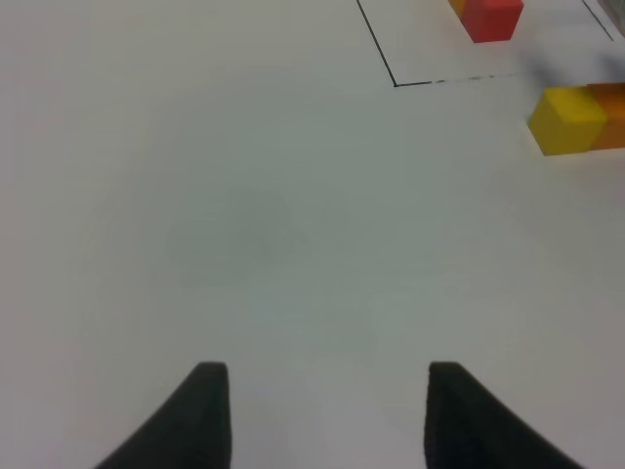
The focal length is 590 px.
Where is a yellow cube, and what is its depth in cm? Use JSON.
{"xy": [565, 118], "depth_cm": 47.5}
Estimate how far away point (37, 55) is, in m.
0.531
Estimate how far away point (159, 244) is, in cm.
41.1
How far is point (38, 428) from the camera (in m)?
0.327
